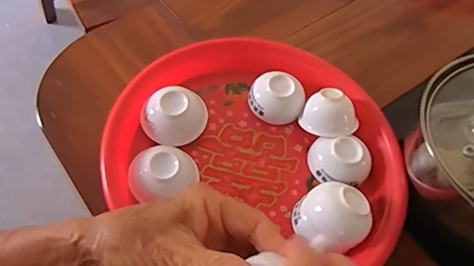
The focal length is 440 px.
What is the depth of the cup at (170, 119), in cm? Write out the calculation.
Endpoints: (140, 116), (208, 116)
True span ≈ 6.4 cm
Span in the image = 208 - 140 = 68 px
Distance from the camera = focal length * true span / span in the image = 440 * 6.4 / 68 = 41.4 cm
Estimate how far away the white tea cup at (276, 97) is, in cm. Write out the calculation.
Endpoints: (247, 97), (305, 97)
True span ≈ 5.6 cm
Span in the image = 305 - 247 = 58 px
Distance from the camera = focal length * true span / span in the image = 440 * 5.6 / 58 = 42.5 cm
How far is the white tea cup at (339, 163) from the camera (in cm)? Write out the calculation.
Endpoints: (306, 160), (371, 160)
True span ≈ 5.8 cm
Span in the image = 371 - 306 = 65 px
Distance from the camera = focal length * true span / span in the image = 440 * 5.8 / 65 = 39.3 cm
